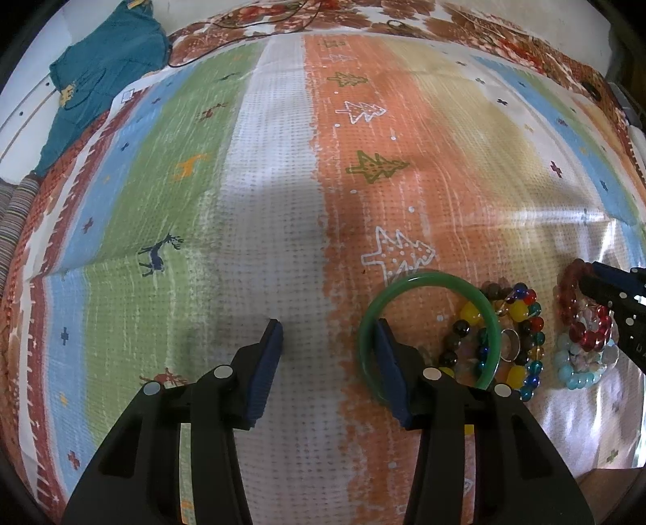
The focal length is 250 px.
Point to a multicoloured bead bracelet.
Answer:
[521, 311]

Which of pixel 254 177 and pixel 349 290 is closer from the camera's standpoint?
pixel 349 290

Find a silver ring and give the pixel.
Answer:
[510, 343]

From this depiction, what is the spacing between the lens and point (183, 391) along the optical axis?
0.062 metres

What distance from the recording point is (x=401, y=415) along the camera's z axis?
2.41 inches

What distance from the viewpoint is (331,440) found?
0.092m

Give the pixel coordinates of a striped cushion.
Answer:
(16, 218)

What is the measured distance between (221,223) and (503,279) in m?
0.171

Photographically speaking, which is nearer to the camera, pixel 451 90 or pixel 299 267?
pixel 299 267

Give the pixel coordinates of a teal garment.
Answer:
[105, 69]

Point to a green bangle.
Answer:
(424, 277)

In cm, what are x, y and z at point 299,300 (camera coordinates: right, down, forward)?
(-1.4, 1.7, 12.1)

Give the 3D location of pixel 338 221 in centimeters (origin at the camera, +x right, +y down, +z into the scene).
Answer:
(0.6, -2.5, 13.6)

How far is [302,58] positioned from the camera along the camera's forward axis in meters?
0.228

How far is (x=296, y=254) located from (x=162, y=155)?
0.561 ft

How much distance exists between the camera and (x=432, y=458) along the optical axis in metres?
0.039

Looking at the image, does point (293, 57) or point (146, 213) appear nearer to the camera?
point (146, 213)

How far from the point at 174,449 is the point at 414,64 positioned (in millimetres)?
387

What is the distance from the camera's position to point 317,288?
0.123 m

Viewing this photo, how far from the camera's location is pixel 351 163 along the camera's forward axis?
0.154 m

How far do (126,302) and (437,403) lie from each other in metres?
0.171

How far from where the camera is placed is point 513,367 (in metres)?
0.101

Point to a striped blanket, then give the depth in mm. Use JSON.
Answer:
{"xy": [279, 182], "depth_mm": 148}
